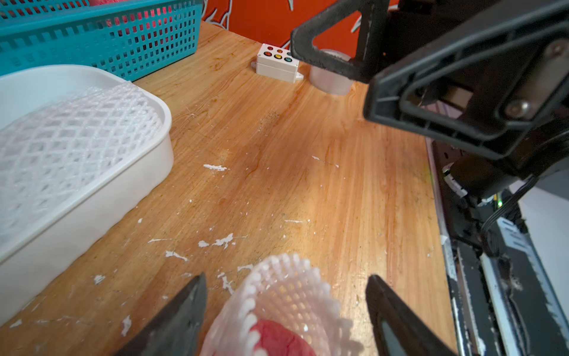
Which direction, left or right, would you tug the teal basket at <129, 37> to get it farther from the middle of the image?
Left.
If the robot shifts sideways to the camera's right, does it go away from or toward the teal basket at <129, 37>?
Away from.
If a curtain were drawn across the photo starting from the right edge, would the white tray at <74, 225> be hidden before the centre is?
No.
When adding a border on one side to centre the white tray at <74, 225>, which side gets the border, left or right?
Left.
